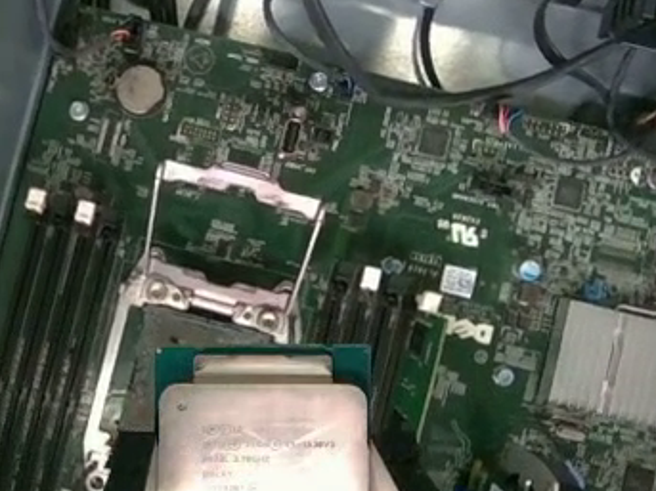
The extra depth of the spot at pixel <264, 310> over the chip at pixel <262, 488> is 0.151 m.
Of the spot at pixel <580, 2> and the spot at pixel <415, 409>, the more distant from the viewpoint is the spot at pixel <580, 2>.
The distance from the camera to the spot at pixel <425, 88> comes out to 0.315 m.
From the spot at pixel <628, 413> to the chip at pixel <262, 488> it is 0.207 m.
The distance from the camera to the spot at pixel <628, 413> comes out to 0.319 m.
